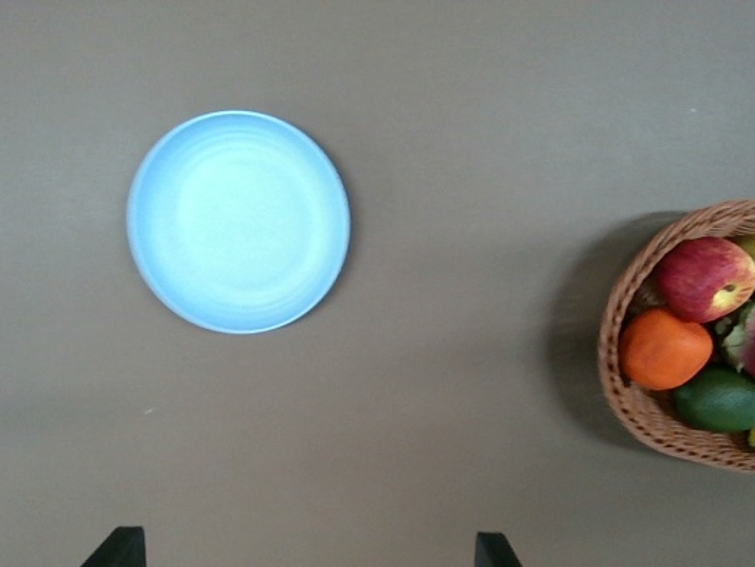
Question: Is the red apple or the blue plate at <237, 209> the larger object in real life?
Answer: blue plate

Question: Seen in the photo, is the orange at <666, 349> positioned left or right of the blue plate at <237, 209>?
Answer: right

Question: Seen in the photo, is the red apple positioned left or right of the blue plate at <237, 209>?
Answer: right

Question: is the orange at <666, 349> more than 170 mm across
Answer: No.

Question: If the robot picked up the blue plate at <237, 209>, which way would it have to carry it in the image to reach the orange at <666, 349>, down or up?
Answer: down

